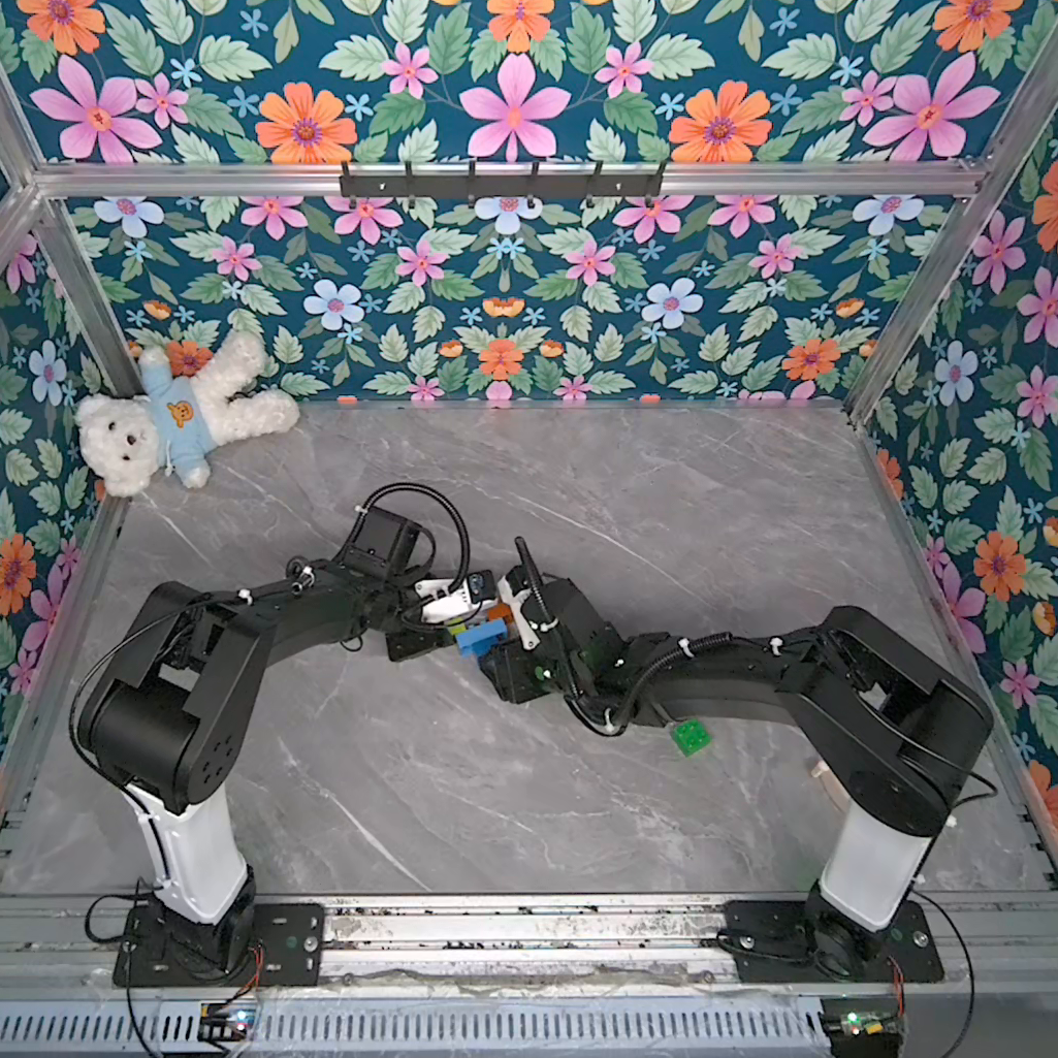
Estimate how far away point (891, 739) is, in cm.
48.4
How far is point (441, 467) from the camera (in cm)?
114.5
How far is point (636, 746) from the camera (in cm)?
88.1
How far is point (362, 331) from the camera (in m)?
1.155
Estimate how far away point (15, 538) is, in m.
0.964
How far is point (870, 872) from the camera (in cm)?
59.0
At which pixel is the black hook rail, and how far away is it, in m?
(599, 184), 0.930 m
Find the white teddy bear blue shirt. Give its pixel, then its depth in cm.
(171, 427), 109.6 cm
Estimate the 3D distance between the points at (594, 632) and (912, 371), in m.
0.748
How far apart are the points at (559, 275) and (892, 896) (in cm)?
81.0
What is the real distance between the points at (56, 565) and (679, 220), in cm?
97.6
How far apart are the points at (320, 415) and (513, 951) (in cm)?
78.7
